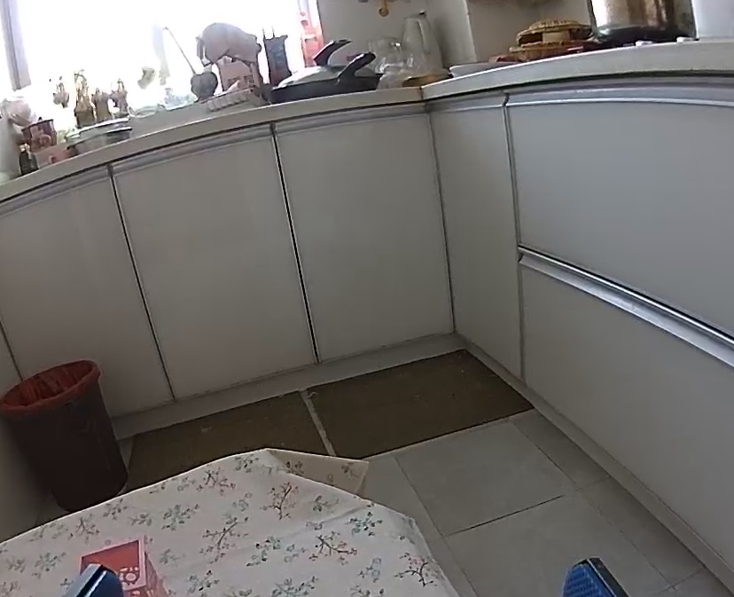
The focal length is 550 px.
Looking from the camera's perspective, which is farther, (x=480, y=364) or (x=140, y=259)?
(x=480, y=364)

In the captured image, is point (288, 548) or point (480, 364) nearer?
point (288, 548)

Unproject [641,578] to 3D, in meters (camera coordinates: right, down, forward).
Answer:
(0.459, 0.429, 0.723)

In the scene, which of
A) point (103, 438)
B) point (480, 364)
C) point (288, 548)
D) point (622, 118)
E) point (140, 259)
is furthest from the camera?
point (480, 364)

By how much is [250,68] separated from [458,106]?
79.0 centimetres

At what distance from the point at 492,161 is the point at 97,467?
112.4 cm

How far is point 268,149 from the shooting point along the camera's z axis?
1302 millimetres

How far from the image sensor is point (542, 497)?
965mm

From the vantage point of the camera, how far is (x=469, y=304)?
1.433 m

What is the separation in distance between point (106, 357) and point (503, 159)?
1.073m

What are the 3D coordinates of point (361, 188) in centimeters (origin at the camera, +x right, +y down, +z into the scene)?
(-1.3, -28.5, 139.2)

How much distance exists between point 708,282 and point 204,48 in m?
1.438

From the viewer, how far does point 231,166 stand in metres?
1.287

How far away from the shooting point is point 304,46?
180.3cm

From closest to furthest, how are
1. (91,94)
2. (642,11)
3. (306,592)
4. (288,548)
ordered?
(306,592) < (288,548) < (642,11) < (91,94)

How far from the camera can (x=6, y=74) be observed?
1527 millimetres

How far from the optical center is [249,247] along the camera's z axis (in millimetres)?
1352

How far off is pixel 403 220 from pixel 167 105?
0.972 metres

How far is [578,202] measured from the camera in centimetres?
88.3

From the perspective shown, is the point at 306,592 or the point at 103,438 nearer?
the point at 306,592

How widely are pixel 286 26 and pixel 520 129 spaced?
1.203 metres

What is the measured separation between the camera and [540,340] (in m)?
1.110

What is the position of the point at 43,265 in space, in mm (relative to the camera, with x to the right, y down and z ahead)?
(-801, -120, 1206)
